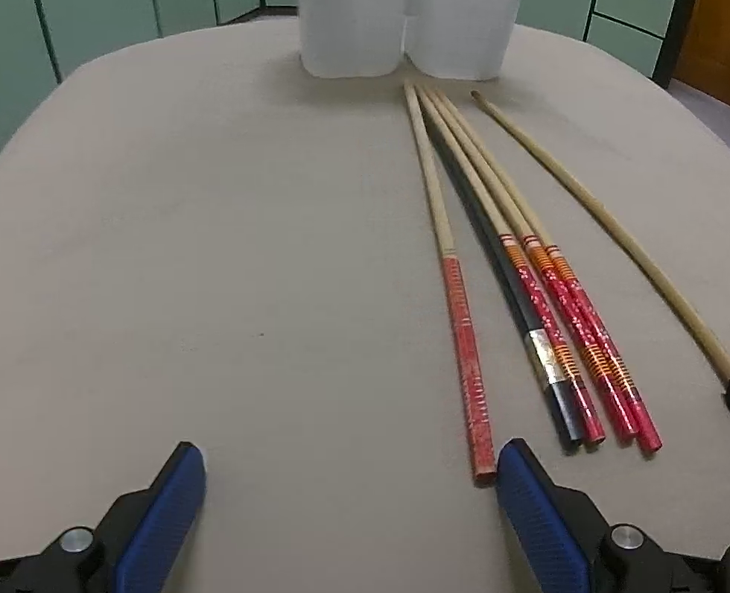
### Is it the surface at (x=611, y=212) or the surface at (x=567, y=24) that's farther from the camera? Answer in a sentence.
Comparing the surface at (x=567, y=24) and the surface at (x=611, y=212), the more distant object is the surface at (x=567, y=24).

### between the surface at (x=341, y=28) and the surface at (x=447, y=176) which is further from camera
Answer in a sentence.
Of the surface at (x=341, y=28) and the surface at (x=447, y=176), the camera is farther from the surface at (x=341, y=28).

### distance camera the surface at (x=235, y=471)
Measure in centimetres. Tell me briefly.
The depth of the surface at (x=235, y=471) is 11.4 cm.

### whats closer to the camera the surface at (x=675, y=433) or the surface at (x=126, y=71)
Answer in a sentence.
Between the surface at (x=675, y=433) and the surface at (x=126, y=71), the lens is nearest to the surface at (x=675, y=433).

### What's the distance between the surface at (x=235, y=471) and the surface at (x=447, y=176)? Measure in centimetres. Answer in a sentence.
The estimated distance from the surface at (x=447, y=176) to the surface at (x=235, y=471) is 15.6 cm.

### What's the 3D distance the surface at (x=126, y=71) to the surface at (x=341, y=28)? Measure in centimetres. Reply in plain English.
Straight-line distance, the surface at (x=126, y=71) to the surface at (x=341, y=28): 18.8 cm.

